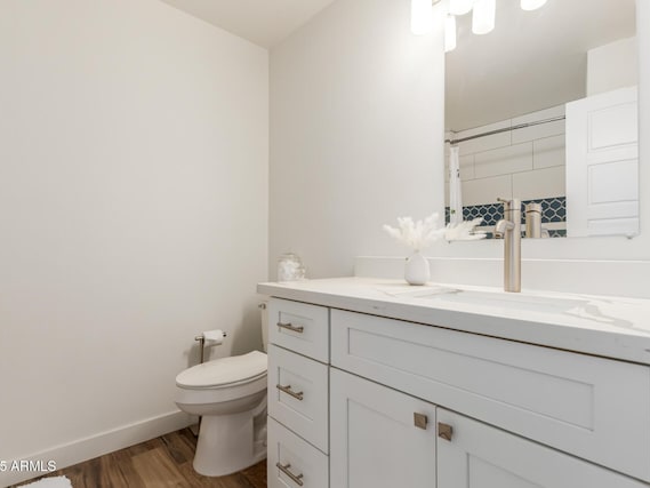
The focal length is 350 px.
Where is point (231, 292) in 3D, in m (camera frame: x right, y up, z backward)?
(-0.61, -0.31, -2.33)

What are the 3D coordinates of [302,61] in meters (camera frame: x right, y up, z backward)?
(-0.14, 1.17, -2.25)

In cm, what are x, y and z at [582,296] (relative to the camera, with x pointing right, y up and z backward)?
(75, -15, -99)

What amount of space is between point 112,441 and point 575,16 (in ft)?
8.96

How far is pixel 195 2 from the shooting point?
2.06 meters

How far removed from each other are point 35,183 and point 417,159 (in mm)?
1775

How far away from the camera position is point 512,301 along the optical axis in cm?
102

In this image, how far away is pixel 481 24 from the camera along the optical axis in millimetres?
1373

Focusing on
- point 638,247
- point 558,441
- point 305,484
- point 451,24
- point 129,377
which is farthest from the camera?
point 129,377

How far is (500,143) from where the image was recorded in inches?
51.9

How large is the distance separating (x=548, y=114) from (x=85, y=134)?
210 centimetres

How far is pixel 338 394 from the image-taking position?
3.41 ft

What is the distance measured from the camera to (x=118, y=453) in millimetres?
1852

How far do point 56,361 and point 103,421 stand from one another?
0.39 metres

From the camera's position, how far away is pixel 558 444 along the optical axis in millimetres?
589

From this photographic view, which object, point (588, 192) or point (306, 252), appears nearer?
point (588, 192)

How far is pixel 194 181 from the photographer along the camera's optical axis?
2185mm

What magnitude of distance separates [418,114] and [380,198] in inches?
16.4

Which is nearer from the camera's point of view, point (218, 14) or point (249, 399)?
point (249, 399)

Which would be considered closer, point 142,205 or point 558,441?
point 558,441

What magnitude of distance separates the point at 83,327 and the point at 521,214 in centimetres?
206

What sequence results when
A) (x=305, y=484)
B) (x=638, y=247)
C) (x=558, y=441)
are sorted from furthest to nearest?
(x=305, y=484), (x=638, y=247), (x=558, y=441)

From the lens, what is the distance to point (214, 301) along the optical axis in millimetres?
2253
